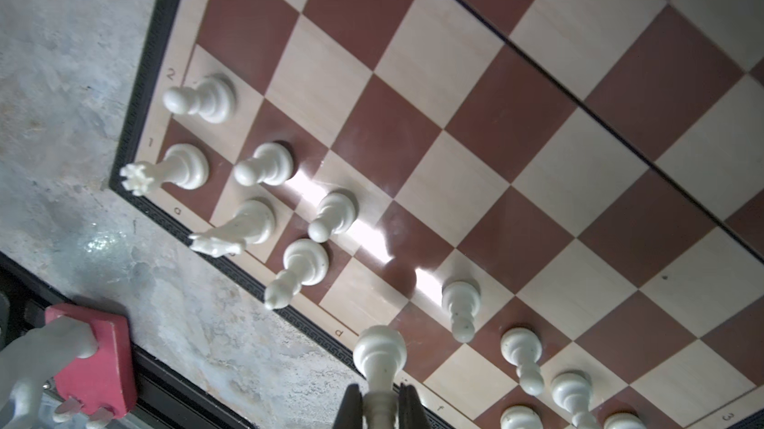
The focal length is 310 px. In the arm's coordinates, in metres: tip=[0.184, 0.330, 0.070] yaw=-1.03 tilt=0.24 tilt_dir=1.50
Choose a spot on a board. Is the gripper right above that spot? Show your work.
Board: pixel (620, 231)
Where the gripper would land: (376, 402)
Offset right in the image ≈ 0.080 m
Offset up in the image ≈ 0.042 m
Image right, in the arm's axes = (cos(yaw), sin(yaw)) = (cos(-1.03), sin(-1.03)) = (0.515, -0.857)
Image up, in the arm's axes = (-sin(yaw), cos(yaw)) = (0.857, 0.515)
Move = offset right * image right + offset up * image up = 0.080 * (0.515, -0.857) + 0.042 * (0.857, 0.515) = (0.077, -0.047) m
New position = tip + move = (0.184, 0.330) + (0.077, -0.047) = (0.261, 0.283) m
Distance to move = sqrt(0.077^2 + (-0.047)^2) = 0.090 m
Lined up (within 0.02 m)? 0.090 >= 0.02, so no
